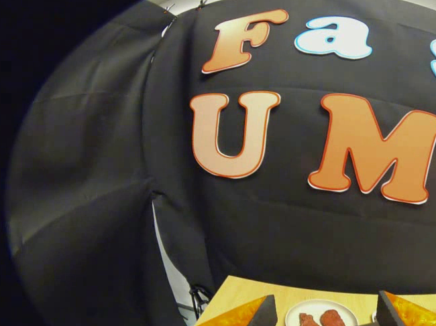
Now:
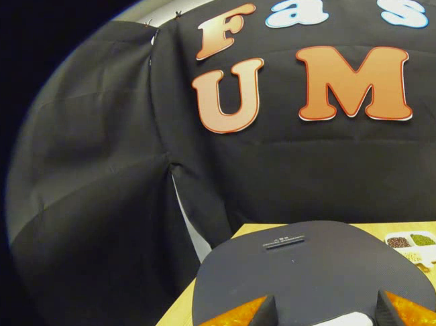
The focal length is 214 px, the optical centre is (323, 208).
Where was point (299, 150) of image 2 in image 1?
[299, 216]
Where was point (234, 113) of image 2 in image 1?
[233, 156]
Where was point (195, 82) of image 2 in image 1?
[194, 102]
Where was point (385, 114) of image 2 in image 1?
[400, 195]
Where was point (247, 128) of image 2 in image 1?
[245, 178]
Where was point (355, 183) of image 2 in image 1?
[349, 256]
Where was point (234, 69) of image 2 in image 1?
[243, 99]
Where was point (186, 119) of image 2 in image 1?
[176, 142]
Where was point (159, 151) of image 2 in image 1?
[141, 176]
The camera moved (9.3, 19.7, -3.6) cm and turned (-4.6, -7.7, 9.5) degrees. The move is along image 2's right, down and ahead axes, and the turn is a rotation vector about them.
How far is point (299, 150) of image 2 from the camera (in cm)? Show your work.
In image 1: (299, 216)
Lens distortion: too large to triangulate
Depth by eye ≈ 68.2 cm
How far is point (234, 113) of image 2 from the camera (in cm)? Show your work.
In image 1: (233, 156)
Lens distortion: too large to triangulate
Depth by eye ≈ 63.8 cm
